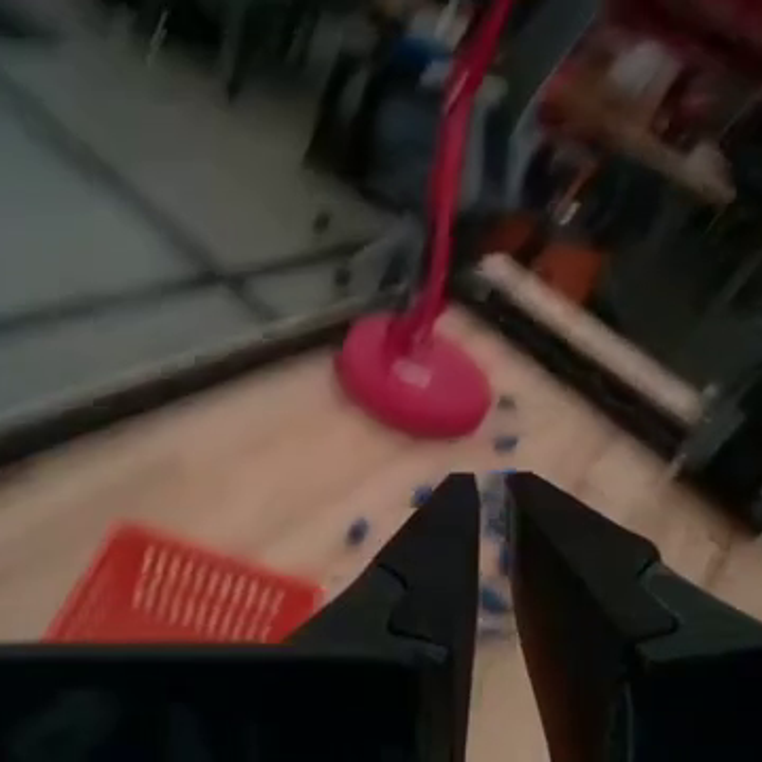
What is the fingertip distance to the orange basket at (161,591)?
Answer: Approximately 11.9 in
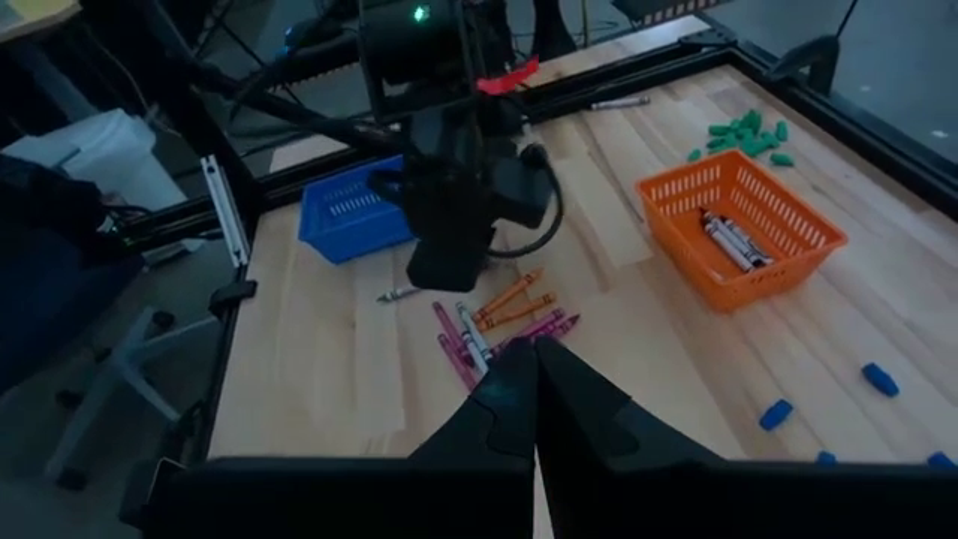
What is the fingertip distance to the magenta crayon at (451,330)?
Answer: Approximately 14.9 in
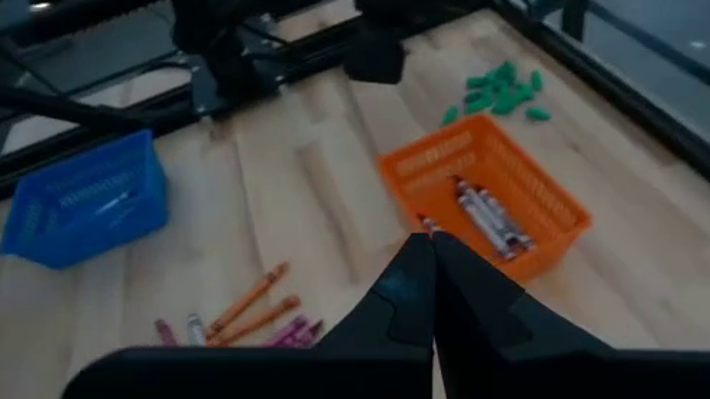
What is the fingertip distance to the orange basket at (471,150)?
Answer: Approximately 13.9 in
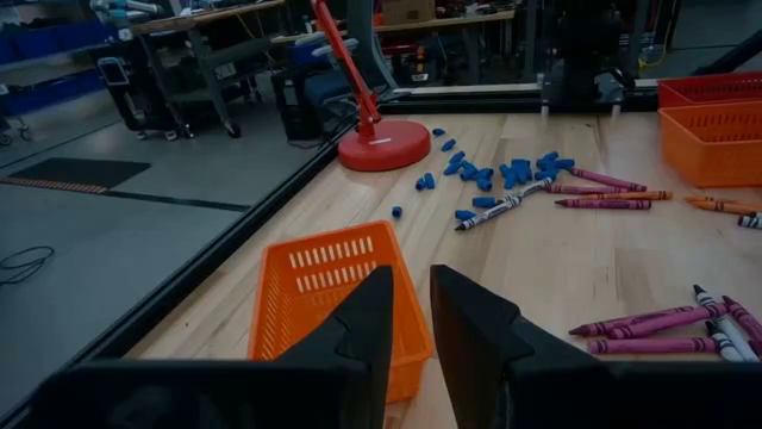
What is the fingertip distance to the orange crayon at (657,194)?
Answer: Approximately 16.1 in
